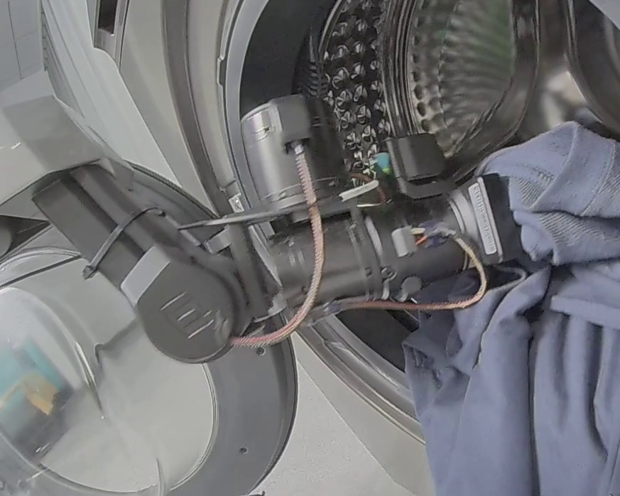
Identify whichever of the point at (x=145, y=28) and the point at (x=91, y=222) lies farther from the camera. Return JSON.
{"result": "point at (x=145, y=28)"}
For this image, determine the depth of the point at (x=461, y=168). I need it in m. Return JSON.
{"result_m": 0.480}
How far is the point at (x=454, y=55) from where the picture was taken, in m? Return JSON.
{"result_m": 0.420}
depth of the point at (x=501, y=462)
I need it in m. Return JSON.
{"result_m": 0.165}
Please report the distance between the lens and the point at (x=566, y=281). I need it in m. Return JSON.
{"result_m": 0.189}
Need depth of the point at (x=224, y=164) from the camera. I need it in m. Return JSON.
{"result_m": 0.330}
